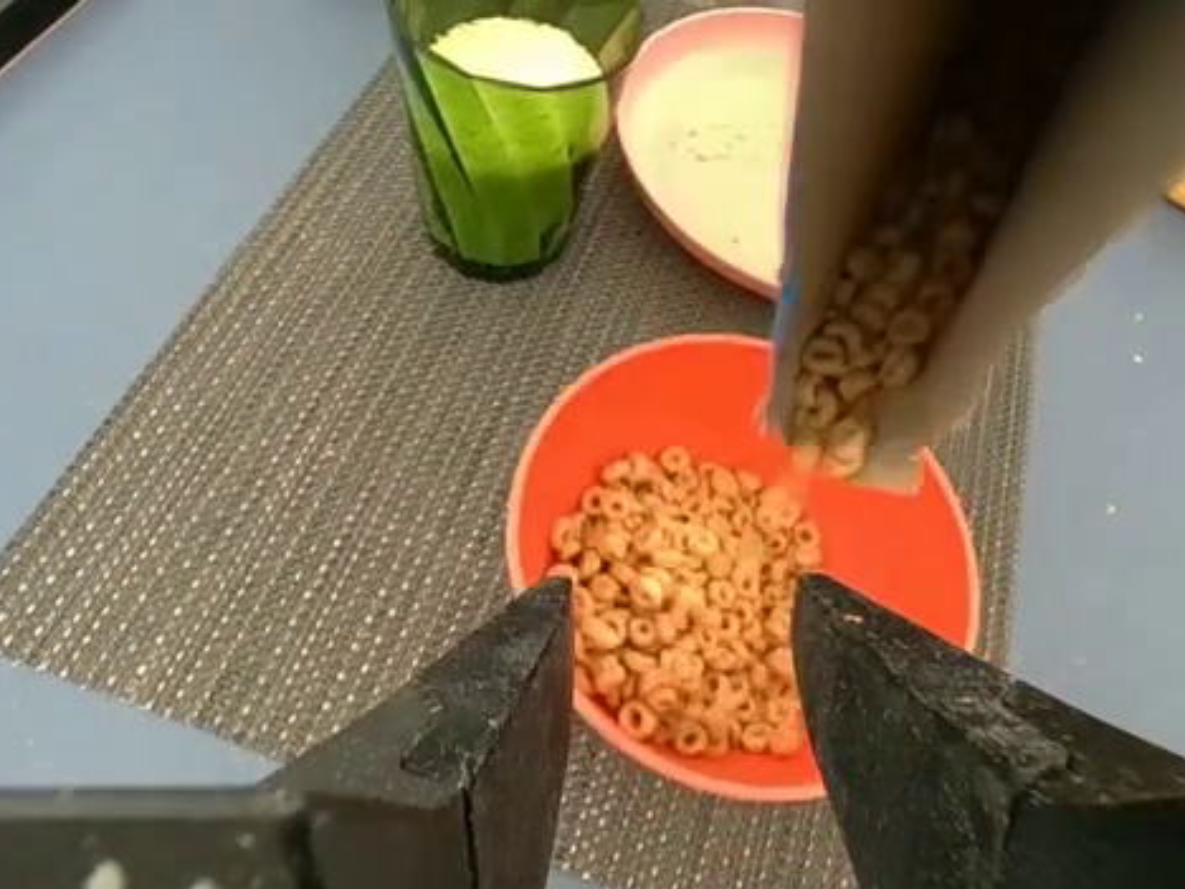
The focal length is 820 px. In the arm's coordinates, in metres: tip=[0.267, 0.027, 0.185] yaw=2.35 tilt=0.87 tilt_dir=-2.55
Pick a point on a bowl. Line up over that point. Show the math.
Bowl: pixel (679, 391)
Going straight down, the gripper lands at: (540, 790)
Gap right in the picture ≈ 0.037 m
Gap up in the picture ≈ 0.127 m
Picture right, in the arm's axes = (cos(yaw), sin(yaw)) = (cos(2.35), sin(2.35)) = (-0.703, 0.711)
Picture up, in the arm's axes = (-sin(yaw), cos(yaw)) = (-0.711, -0.703)
Move = gap right * picture right + gap up * picture up = 0.037 * (-0.703, 0.711) + 0.127 * (-0.711, -0.703) = (-0.116, -0.063) m
Target = tip + move = (0.267, 0.027) + (-0.116, -0.063) = (0.151, -0.036) m
Length of the move = sqrt((-0.116)^2 + (-0.063)^2) = 0.132 m
Lined up to begin with (within 0.02 m)? 0.132 >= 0.02, so no
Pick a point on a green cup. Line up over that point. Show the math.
Green cup: pixel (510, 130)
Going straight down, the gripper lands at: (540, 790)
Gap right in the picture ≈ -0.032 m
Gap up in the picture ≈ 0.196 m
Picture right, in the arm's axes = (cos(yaw), sin(yaw)) = (cos(2.35), sin(2.35)) = (-0.703, 0.711)
Picture up, in the arm's axes = (-sin(yaw), cos(yaw)) = (-0.711, -0.703)
Move = gap right * picture right + gap up * picture up = -0.032 * (-0.703, 0.711) + 0.196 * (-0.711, -0.703) = (-0.117, -0.161) m
Target = tip + move = (0.267, 0.027) + (-0.117, -0.161) = (0.150, -0.134) m
Length of the move = sqrt((-0.117)^2 + (-0.161)^2) = 0.199 m
Lined up to begin with (within 0.02 m)? 0.199 >= 0.02, so no
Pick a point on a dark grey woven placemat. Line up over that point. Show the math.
Dark grey woven placemat: pixel (251, 561)
Going straight down, the gripper lands at: (540, 790)
Gap right in the picture ≈ -0.105 m
Gap up in the picture ≈ 0.071 m
Picture right, in the arm's axes = (cos(yaw), sin(yaw)) = (cos(2.35), sin(2.35)) = (-0.703, 0.711)
Picture up, in the arm's axes = (-sin(yaw), cos(yaw)) = (-0.711, -0.703)
Move = gap right * picture right + gap up * picture up = -0.105 * (-0.703, 0.711) + 0.071 * (-0.711, -0.703) = (0.023, -0.125) m
Target = tip + move = (0.267, 0.027) + (0.023, -0.125) = (0.290, -0.098) m
Length of the move = sqrt(0.023^2 + (-0.125)^2) = 0.127 m
Lined up to begin with (within 0.02 m)? 0.127 >= 0.02, so no
